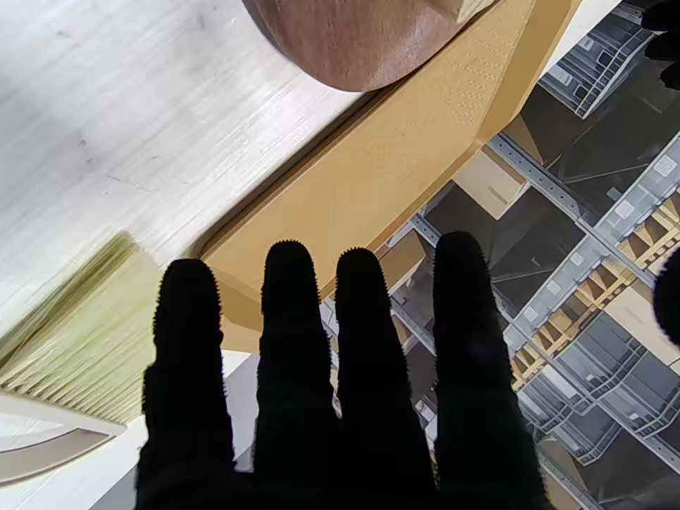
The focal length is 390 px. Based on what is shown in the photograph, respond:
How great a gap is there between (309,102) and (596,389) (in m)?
0.51

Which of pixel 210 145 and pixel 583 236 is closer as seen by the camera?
pixel 210 145

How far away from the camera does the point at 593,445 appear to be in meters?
0.49

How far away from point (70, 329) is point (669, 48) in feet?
1.04

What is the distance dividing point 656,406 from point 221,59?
0.60 metres

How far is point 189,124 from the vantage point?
5.51 inches

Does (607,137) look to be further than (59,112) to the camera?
Yes

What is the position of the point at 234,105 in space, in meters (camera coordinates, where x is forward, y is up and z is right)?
(0.149, 0.059, -0.042)

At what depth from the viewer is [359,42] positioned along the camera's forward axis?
0.522 ft

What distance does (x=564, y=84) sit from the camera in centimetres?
52.4

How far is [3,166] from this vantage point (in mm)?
101

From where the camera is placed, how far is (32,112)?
0.320ft

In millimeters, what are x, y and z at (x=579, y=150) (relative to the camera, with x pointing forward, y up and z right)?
(517, 134, 306)

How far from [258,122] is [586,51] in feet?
1.76

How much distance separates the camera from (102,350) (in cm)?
18.7

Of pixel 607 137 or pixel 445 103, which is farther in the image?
pixel 607 137

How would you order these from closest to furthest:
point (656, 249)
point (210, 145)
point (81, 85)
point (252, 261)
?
point (81, 85)
point (210, 145)
point (252, 261)
point (656, 249)

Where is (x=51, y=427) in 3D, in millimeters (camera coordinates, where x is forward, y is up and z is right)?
(191, -90, -151)

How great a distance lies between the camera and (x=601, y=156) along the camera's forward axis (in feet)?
1.67

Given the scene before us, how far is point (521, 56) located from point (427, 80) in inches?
5.36

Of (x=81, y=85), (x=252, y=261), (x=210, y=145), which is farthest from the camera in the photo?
(x=252, y=261)

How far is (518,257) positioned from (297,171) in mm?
412

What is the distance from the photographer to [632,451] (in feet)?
1.57
